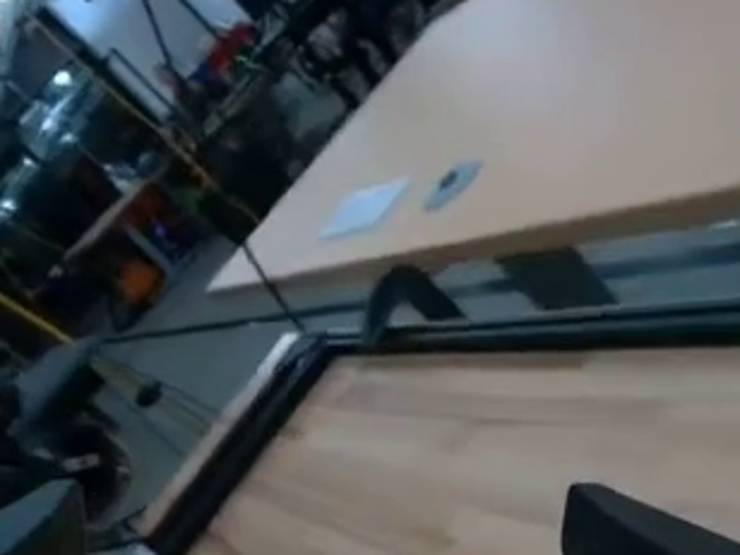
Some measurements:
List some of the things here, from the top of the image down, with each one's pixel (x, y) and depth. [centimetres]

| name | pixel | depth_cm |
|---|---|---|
| grey round disc | [460, 176] | 81.9 |
| white paper sheet | [366, 207] | 100.7 |

